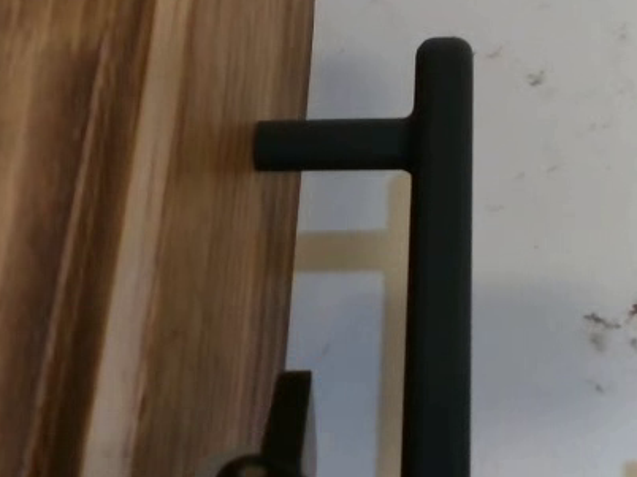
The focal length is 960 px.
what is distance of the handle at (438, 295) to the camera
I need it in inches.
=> approx. 8.8 inches
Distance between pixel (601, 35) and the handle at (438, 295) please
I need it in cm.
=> approx. 13.3 centimeters
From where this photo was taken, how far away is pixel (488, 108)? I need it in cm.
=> approx. 30.8 centimeters
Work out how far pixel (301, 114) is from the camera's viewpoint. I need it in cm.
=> approx. 31.2 centimeters
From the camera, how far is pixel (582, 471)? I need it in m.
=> approx. 0.259 meters
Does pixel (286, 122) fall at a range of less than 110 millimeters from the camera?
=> no
